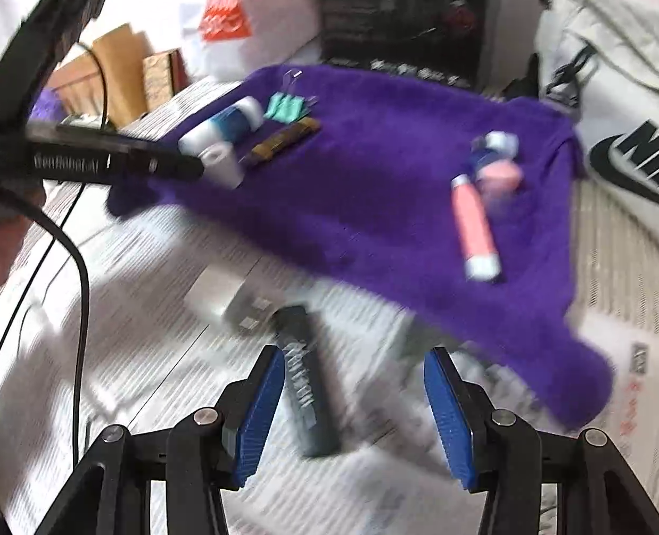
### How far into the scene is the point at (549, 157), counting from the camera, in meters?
0.206 m

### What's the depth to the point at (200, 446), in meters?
0.064 m

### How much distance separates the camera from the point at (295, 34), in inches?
13.9 in

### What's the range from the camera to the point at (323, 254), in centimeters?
17.7 cm

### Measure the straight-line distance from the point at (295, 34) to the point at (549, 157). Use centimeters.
34.5 cm

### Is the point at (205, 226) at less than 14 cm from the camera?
nope

